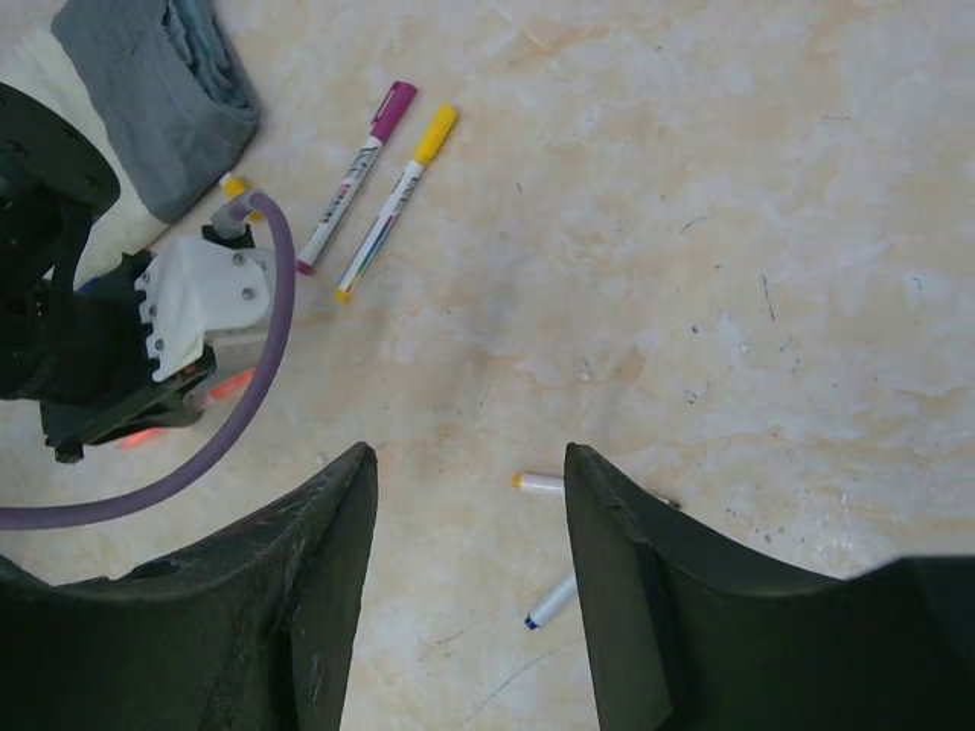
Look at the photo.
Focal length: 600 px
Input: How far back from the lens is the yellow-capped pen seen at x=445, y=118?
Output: Approx. 36.7 cm.
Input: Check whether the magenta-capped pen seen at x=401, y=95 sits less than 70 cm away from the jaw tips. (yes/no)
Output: Yes.
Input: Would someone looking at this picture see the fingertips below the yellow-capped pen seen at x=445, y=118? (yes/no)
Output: Yes.
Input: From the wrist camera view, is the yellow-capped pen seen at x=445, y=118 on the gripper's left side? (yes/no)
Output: Yes.
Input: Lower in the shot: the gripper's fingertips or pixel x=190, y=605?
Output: Pixel x=190, y=605.
